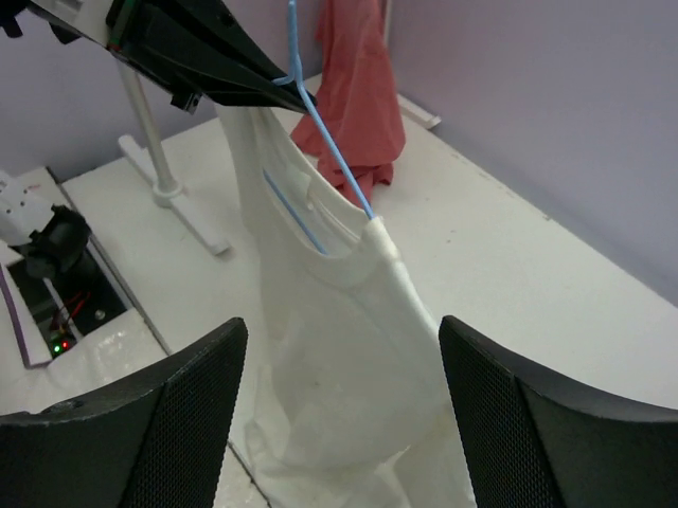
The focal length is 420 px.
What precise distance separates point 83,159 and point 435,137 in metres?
0.754

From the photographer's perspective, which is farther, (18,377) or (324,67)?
(324,67)

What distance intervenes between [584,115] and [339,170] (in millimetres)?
438

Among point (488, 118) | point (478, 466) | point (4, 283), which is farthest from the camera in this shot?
point (488, 118)

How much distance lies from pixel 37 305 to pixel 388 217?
1.973 ft

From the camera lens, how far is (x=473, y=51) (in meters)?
0.806

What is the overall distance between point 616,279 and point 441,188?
36.2 cm

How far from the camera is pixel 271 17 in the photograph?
0.913m

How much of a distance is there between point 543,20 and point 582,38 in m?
0.071

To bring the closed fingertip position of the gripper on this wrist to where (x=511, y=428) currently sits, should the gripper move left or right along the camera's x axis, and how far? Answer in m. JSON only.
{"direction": "right", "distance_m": 0.034}

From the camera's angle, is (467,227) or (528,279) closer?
(528,279)

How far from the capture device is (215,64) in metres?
0.262

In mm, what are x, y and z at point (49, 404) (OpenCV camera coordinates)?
(-407, 197, 561)

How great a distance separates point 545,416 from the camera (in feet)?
0.224

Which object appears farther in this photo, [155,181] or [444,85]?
[444,85]

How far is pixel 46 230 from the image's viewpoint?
0.543 m

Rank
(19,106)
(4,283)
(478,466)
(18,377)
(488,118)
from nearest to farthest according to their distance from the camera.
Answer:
(478,466)
(18,377)
(4,283)
(19,106)
(488,118)

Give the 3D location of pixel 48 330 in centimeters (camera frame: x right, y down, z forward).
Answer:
(-45.2, 10.6, 62.1)

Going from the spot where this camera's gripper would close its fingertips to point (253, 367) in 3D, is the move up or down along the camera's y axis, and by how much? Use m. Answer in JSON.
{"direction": "down", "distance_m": 0.140}

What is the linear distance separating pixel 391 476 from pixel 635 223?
0.608 m

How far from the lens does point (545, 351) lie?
0.657 metres

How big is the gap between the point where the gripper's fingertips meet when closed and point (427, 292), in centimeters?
57.5

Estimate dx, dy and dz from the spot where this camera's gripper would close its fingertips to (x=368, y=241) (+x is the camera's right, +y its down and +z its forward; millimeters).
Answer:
(14, -29, 101)

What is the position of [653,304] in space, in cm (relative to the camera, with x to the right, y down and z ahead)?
(53.5, 7.7, 72.1)

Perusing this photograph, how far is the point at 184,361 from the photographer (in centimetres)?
10.0

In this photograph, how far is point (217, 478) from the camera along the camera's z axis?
108 mm

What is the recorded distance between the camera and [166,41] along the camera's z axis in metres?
0.242
